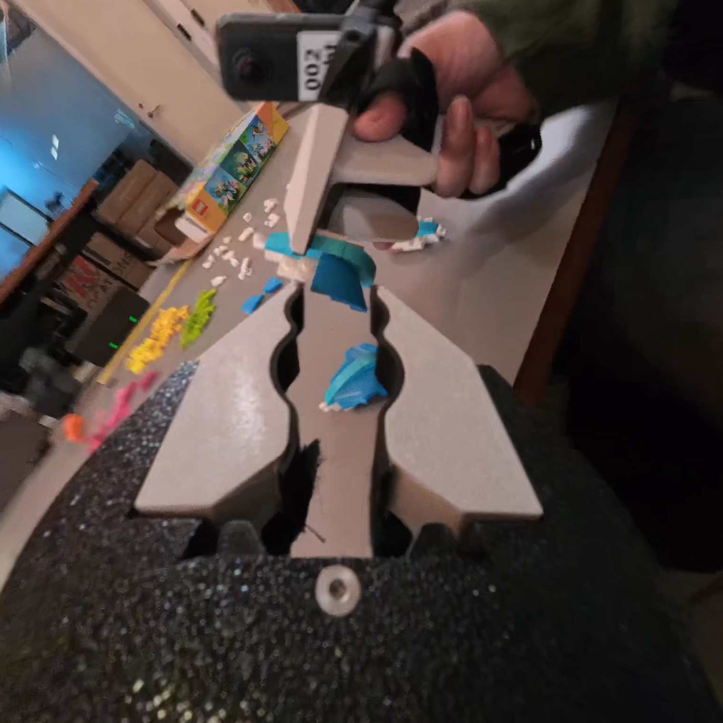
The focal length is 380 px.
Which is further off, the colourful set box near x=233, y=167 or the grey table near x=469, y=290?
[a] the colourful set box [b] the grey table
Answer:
[a] the colourful set box
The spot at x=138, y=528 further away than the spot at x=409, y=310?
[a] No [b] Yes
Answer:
[a] No
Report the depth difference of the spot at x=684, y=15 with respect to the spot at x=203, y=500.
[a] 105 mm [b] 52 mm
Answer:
[a] 105 mm
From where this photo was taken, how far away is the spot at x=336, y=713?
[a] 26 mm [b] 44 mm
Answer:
[b] 44 mm
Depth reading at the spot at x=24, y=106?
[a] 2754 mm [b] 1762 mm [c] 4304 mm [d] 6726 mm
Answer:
[a] 2754 mm
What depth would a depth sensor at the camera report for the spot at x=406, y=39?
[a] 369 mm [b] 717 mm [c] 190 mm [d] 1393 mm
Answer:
[c] 190 mm
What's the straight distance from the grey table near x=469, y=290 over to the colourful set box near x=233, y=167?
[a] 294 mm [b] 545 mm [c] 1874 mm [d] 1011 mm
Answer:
[b] 545 mm
